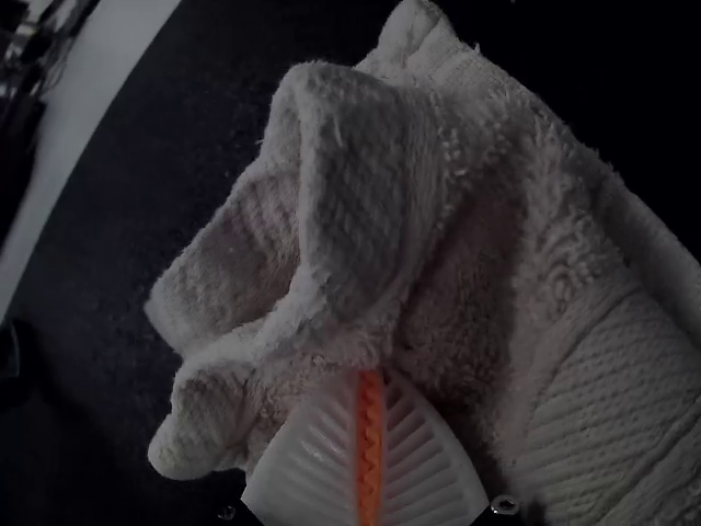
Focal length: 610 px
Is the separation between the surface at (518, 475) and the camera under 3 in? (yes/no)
no
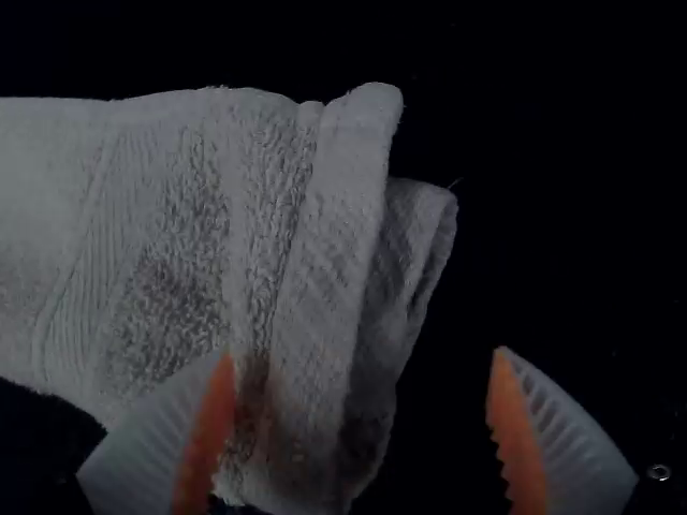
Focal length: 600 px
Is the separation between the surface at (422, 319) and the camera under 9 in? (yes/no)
yes
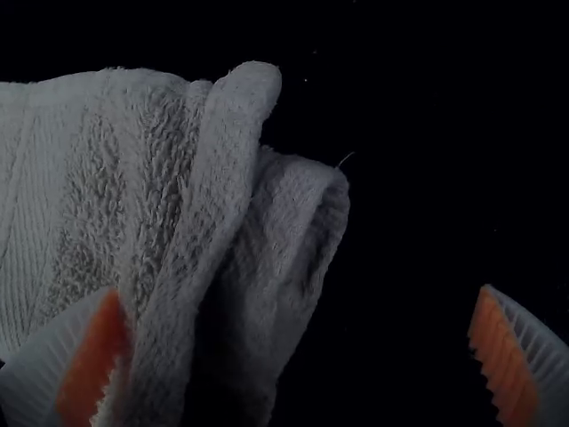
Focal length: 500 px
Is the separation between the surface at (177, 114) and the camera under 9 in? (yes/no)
yes
